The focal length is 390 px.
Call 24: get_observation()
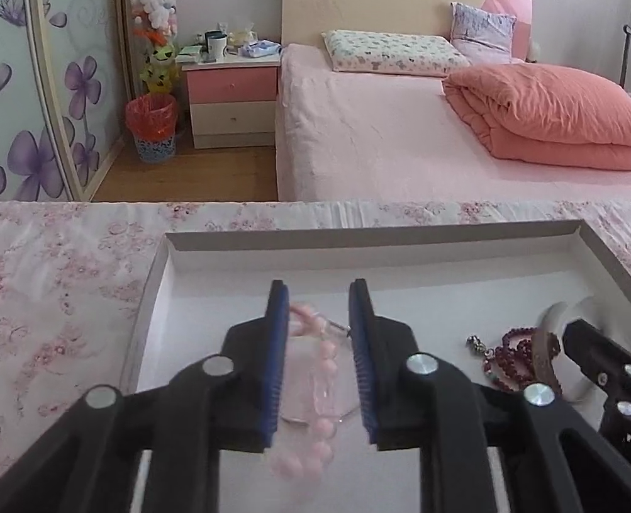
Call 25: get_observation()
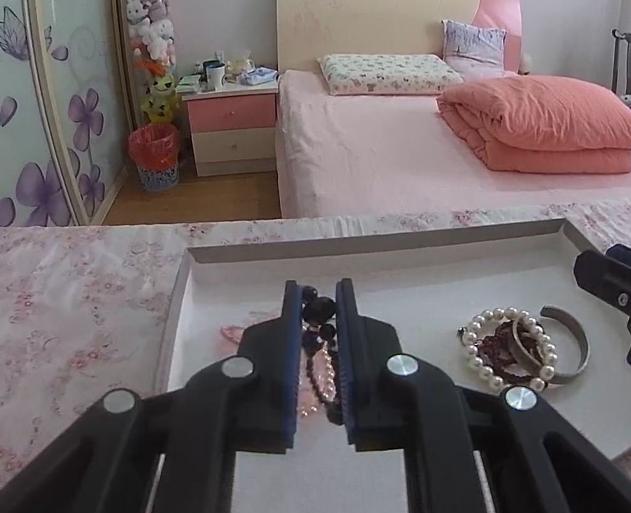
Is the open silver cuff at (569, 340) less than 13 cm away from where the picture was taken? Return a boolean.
False
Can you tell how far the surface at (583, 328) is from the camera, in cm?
22.4 cm.
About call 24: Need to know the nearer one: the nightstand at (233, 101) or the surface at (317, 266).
The surface at (317, 266).
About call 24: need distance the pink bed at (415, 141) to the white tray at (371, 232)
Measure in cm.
92.2 cm.
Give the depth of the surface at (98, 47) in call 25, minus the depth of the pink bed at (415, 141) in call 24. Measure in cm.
35.5 cm.
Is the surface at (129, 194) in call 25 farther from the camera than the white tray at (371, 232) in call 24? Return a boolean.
True
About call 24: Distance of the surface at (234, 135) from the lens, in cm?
179.5 cm.
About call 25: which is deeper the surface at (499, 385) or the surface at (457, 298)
The surface at (457, 298).
